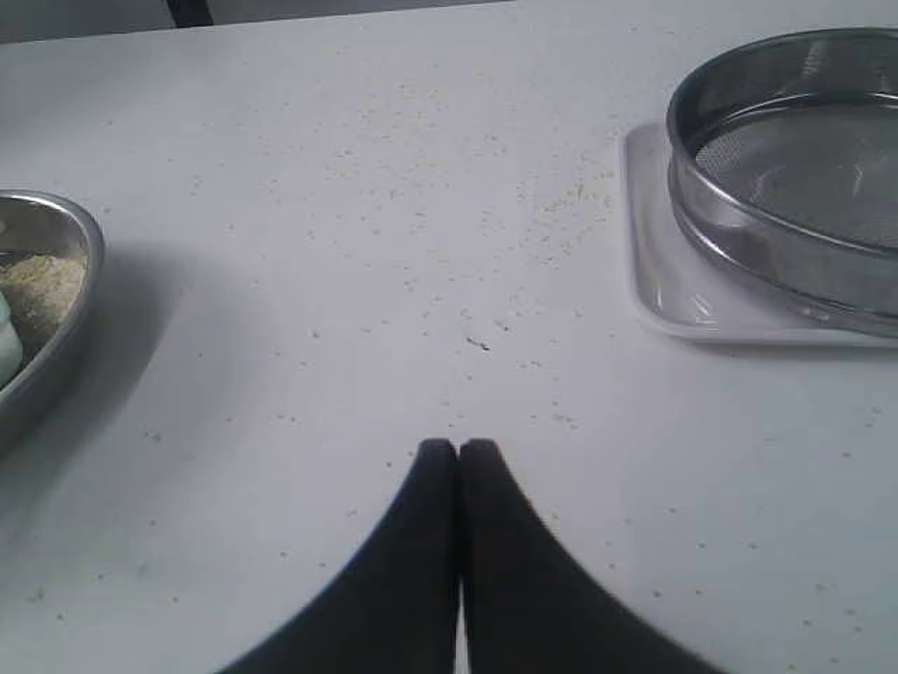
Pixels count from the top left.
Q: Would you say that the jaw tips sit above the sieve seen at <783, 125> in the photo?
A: no
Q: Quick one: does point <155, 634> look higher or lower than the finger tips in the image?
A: lower
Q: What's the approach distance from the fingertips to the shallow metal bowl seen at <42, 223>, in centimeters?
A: 28
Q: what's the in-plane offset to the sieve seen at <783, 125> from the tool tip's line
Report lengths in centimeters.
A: 20 to the right / 3 up
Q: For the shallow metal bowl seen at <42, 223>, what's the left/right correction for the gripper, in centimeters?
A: 23 to the left
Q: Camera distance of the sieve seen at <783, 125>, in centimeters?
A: 41
